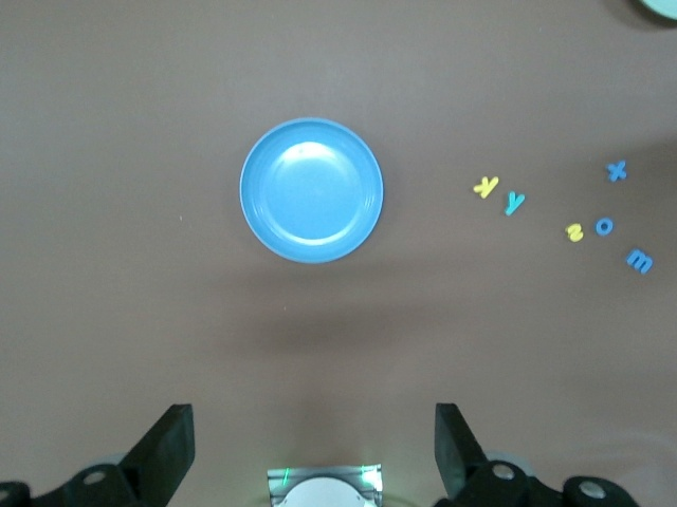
For a straight-on approach to the blue plate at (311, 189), shift the end effector 1.3 inches to the left and 4.8 inches up.
